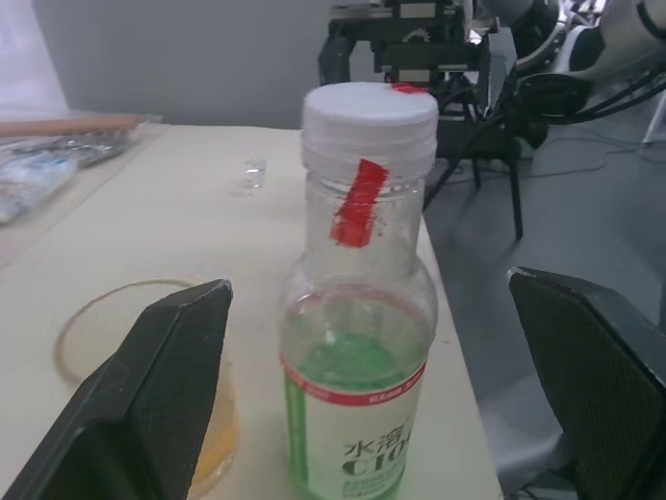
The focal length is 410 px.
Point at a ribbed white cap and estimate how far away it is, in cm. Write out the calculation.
Location: (359, 120)
Edge pixels: (302, 132), (435, 132)
Size in the image = 435 - 302 = 133 px
Physical size ~ 3.6 cm
Distance = focal length * physical size / size in the image = 410 * 3.6 / 133 = 11.1 cm
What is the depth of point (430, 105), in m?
0.11
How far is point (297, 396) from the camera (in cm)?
15.5
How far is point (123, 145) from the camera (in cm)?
56.8
